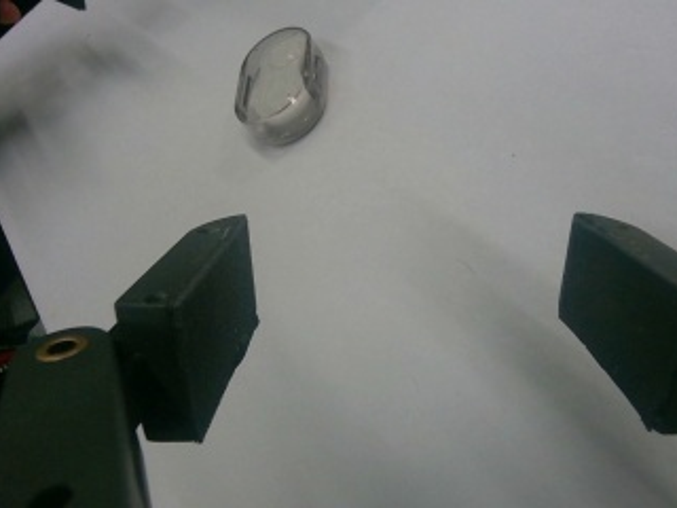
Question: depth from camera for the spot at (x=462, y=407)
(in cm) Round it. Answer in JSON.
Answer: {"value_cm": 13}

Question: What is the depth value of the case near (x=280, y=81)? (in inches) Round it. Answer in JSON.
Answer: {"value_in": 9}

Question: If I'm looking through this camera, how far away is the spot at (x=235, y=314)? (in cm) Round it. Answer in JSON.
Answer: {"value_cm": 9}

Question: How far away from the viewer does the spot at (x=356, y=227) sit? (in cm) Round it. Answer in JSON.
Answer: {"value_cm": 18}

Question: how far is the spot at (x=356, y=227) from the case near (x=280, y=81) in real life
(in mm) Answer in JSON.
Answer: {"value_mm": 86}

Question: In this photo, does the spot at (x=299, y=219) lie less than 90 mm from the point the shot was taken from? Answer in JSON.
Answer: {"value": false}

